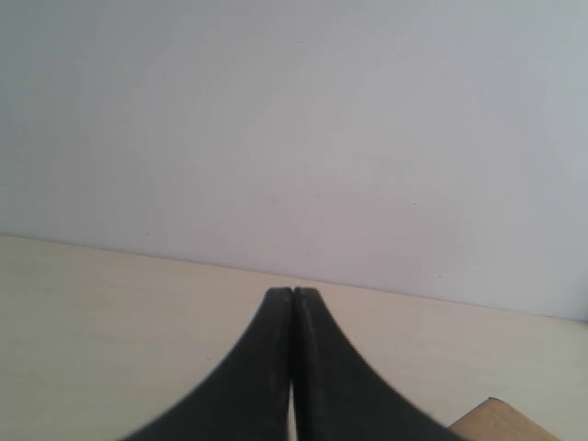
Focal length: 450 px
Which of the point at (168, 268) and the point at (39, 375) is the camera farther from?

point at (168, 268)

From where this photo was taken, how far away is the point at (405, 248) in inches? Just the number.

30.3

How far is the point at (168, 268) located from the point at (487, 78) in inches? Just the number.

21.8

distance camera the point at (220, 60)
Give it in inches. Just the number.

23.9

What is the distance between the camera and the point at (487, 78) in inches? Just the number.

26.6

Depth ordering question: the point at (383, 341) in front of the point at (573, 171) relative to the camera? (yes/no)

Yes.

